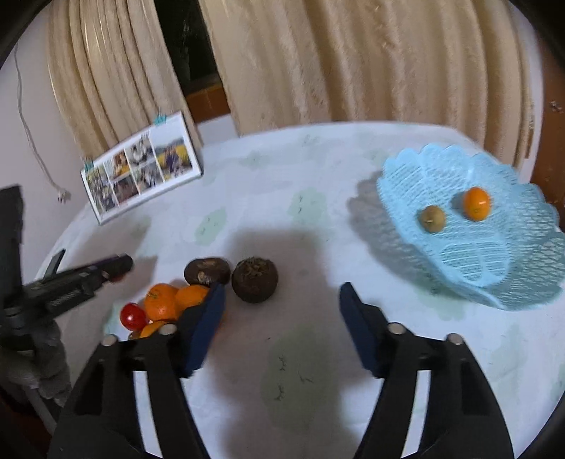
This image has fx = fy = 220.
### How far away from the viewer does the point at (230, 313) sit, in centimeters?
16.5cm

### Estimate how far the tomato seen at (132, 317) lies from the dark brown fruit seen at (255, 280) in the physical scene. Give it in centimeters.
12.4cm

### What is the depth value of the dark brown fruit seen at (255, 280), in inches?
6.4in

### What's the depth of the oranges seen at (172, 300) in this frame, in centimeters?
15.5cm

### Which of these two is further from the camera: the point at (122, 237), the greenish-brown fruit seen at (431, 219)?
the point at (122, 237)

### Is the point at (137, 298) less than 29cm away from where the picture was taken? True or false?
true

